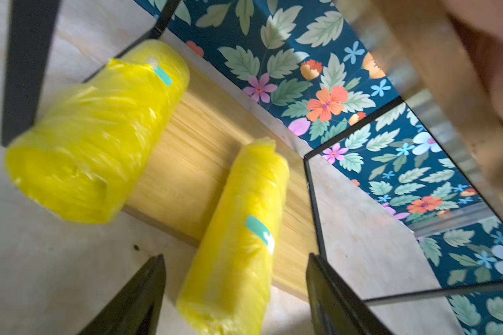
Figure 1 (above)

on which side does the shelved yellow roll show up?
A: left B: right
A

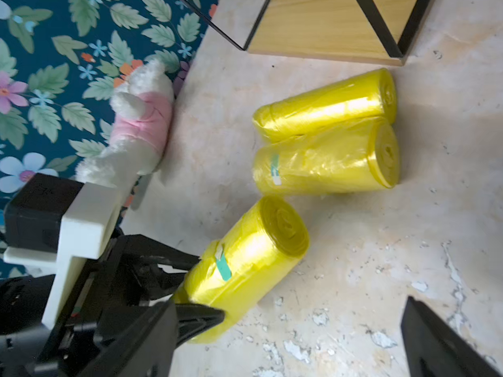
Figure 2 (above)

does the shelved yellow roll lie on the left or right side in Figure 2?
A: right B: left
A

